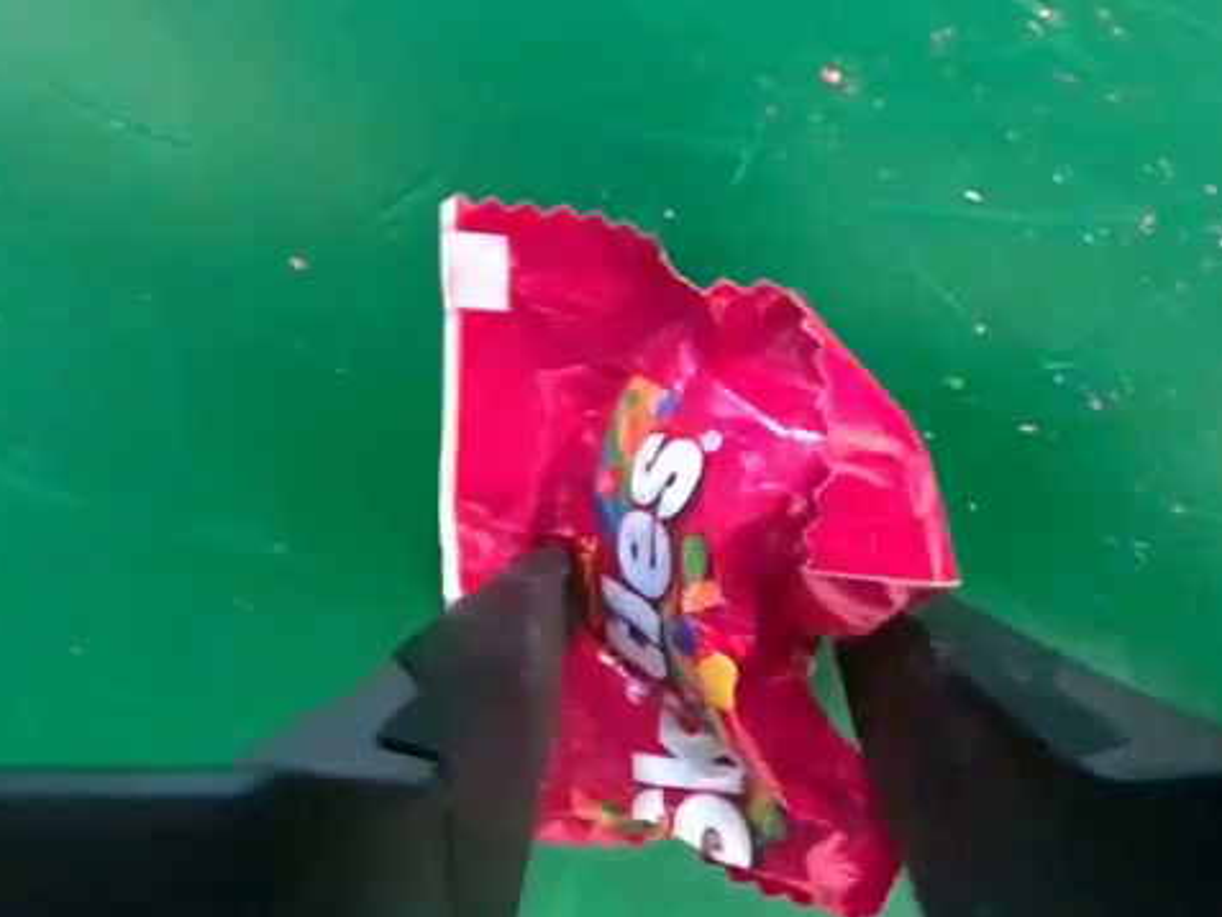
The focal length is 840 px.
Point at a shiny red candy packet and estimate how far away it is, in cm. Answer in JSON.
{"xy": [680, 436], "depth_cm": 8.8}
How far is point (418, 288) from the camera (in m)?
0.094
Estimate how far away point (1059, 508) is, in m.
0.101
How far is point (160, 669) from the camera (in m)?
0.106
